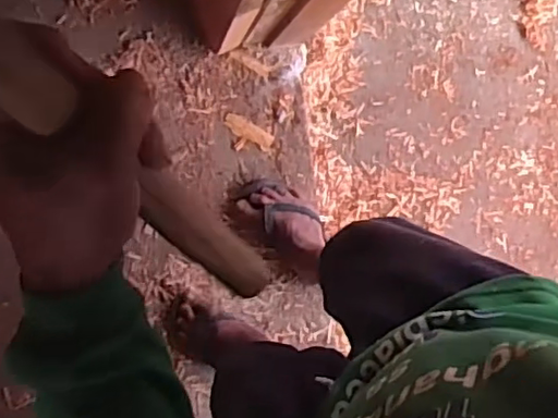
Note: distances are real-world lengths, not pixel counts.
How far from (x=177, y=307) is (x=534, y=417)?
101.6 centimetres

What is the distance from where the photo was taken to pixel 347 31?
1366 mm

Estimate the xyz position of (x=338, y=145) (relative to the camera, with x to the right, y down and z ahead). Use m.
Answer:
(0.123, -0.132, 1.382)

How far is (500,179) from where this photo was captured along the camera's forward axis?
1455mm

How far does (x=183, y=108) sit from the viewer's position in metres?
1.256

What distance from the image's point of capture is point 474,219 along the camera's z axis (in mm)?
1446

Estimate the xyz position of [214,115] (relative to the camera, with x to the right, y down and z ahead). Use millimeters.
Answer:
(-124, -179, 1268)

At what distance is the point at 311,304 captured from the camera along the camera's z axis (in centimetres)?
131.0

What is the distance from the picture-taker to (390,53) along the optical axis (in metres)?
1.389

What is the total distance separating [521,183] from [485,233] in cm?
13.6

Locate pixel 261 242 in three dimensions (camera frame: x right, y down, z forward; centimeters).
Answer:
(-3.4, 6.2, 123.8)

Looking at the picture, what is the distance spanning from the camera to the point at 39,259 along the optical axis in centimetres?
27.3

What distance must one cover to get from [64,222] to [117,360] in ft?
0.289

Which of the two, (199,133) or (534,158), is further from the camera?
(534,158)

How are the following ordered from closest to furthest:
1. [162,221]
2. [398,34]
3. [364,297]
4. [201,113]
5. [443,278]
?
1. [162,221]
2. [443,278]
3. [364,297]
4. [201,113]
5. [398,34]

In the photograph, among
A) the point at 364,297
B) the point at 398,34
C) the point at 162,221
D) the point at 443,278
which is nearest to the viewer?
the point at 162,221

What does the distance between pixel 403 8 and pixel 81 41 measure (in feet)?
2.169

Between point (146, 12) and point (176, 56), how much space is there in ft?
0.308

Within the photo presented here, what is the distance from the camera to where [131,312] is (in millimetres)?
316

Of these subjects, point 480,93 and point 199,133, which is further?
point 480,93

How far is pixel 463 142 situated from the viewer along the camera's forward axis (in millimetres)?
1435

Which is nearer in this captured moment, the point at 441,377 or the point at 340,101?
the point at 441,377

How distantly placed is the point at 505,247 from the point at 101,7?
96.8cm
